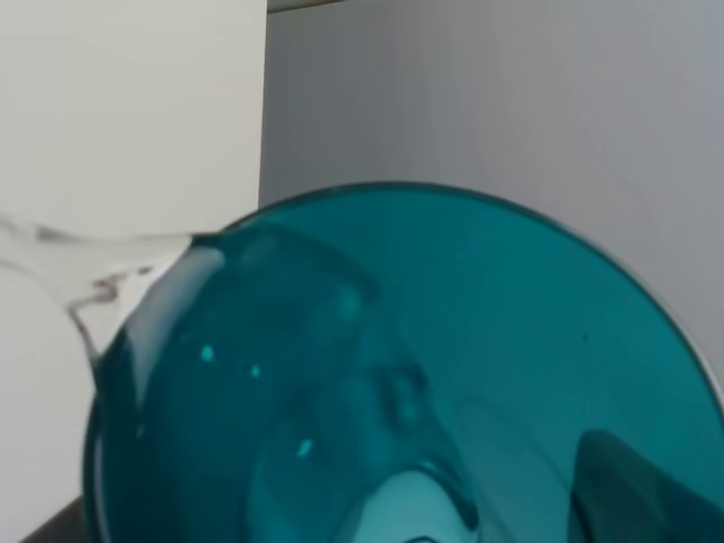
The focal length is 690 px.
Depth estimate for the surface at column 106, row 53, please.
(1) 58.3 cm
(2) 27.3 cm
(2) 27.3 cm
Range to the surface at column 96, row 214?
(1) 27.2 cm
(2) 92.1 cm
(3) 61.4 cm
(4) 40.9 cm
(1) 27.2 cm
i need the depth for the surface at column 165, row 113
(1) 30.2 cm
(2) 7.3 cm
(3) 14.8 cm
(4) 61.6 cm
(1) 30.2 cm
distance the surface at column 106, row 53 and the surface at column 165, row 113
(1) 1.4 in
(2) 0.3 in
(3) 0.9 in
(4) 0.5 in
(1) 1.4 in
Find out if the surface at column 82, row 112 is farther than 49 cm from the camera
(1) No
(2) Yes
(1) No
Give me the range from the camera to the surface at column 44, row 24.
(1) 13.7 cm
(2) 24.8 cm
(2) 24.8 cm
